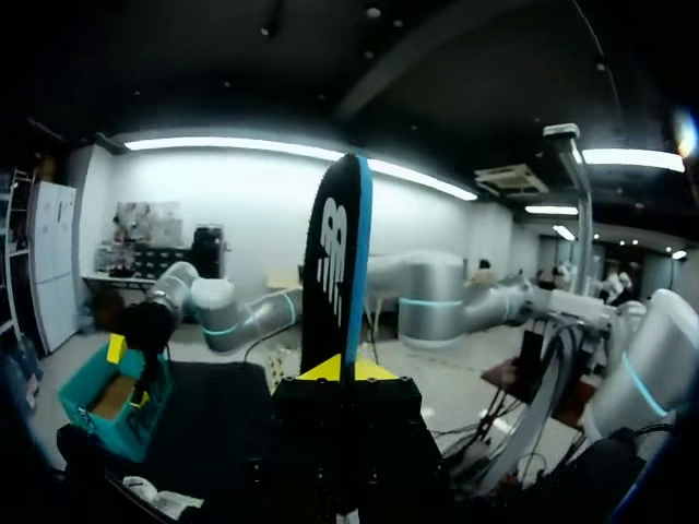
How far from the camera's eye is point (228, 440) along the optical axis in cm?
44.8

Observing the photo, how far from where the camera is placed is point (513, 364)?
97.2 cm

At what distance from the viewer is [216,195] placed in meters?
2.571

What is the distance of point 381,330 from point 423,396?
1653 millimetres

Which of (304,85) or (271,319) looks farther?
(304,85)

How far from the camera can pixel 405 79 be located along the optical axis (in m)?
1.947

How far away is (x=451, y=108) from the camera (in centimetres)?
226.9

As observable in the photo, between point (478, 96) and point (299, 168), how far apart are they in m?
2.583

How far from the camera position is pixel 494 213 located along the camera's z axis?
3.999m

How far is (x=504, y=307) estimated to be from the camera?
1.503 ft

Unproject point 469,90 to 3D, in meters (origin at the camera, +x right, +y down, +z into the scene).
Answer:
(1.369, -2.073, 1.803)

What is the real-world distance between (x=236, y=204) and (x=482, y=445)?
339.2cm

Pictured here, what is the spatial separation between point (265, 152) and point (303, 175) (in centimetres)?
63.8

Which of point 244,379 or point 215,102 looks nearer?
point 244,379

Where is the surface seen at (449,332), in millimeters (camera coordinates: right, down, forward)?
(175, 113, 373)

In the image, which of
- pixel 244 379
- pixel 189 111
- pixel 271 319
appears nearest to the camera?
pixel 271 319

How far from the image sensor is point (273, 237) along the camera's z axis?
2962 millimetres
